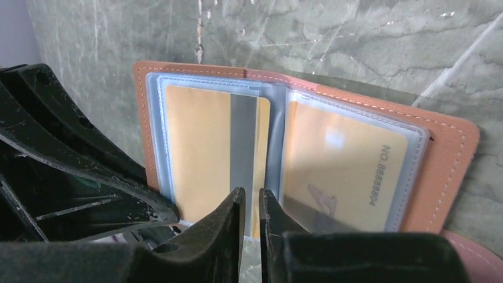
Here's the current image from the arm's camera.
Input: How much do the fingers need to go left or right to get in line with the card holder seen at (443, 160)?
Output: 6.7 cm to the right.
